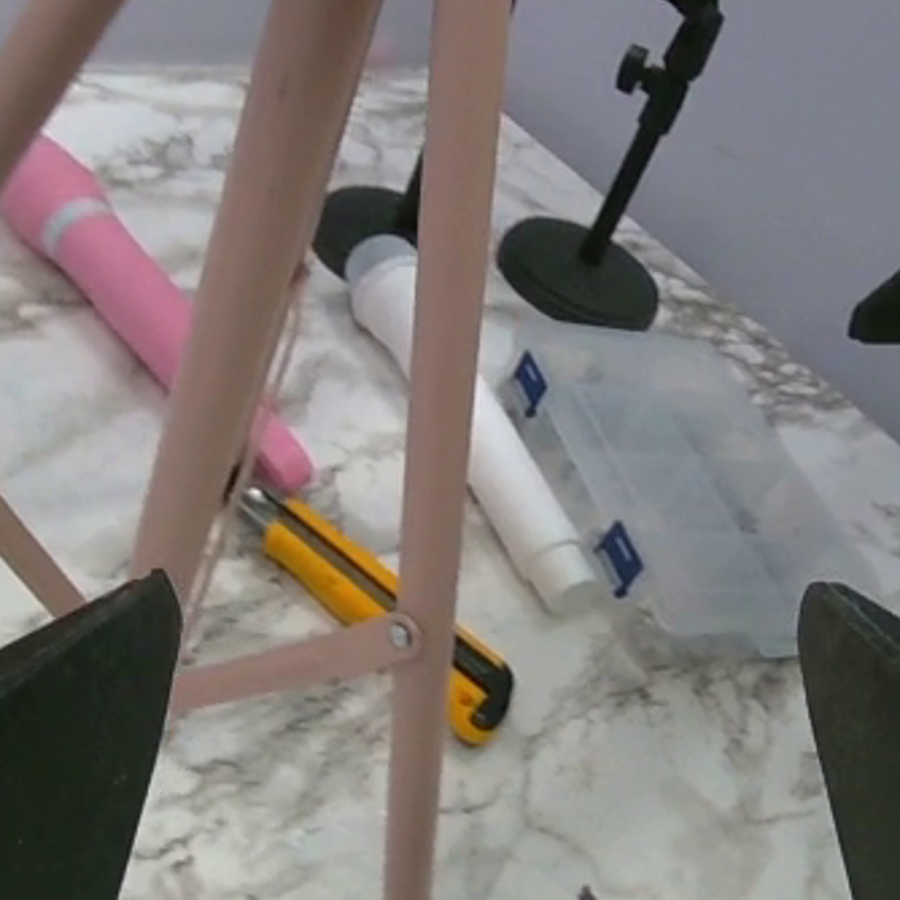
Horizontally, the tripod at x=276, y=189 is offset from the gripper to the left.
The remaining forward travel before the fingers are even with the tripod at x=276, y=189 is 0.102 meters.
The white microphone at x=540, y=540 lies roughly 0.321 meters from the fingertips.
